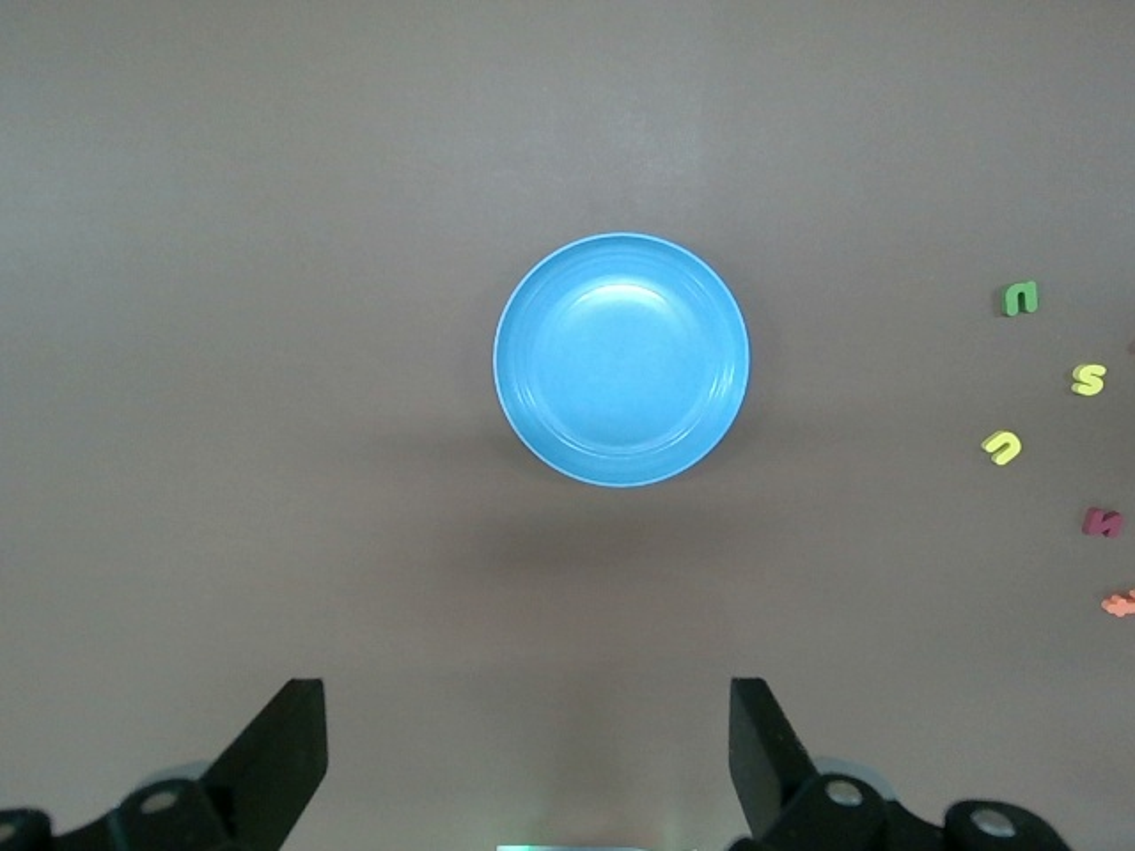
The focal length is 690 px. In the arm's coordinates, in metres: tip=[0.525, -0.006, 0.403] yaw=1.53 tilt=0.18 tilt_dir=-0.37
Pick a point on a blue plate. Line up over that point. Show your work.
Blue plate: at (621, 355)
Where the gripper would land: (588, 384)
Gap right in the image ≈ 0.026 m
Gap up in the image ≈ 0.022 m
Image right, in the arm's axes = (cos(yaw), sin(yaw)) = (cos(1.53), sin(1.53)) = (0.041, 0.999)
Image up, in the arm's axes = (-sin(yaw), cos(yaw)) = (-0.999, 0.041)
Move = gap right · image right + gap up · image up = 0.026 · (0.041, 0.999) + 0.022 · (-0.999, 0.041) = (-0.021, 0.027) m
Target = tip + move = (0.525, -0.006) + (-0.021, 0.027) = (0.504, 0.021) m
Length of the move = √((-0.021)² + 0.027²) = 0.034 m
Already lined up (within 0.02 m)? 0.034 ≥ 0.02, so no
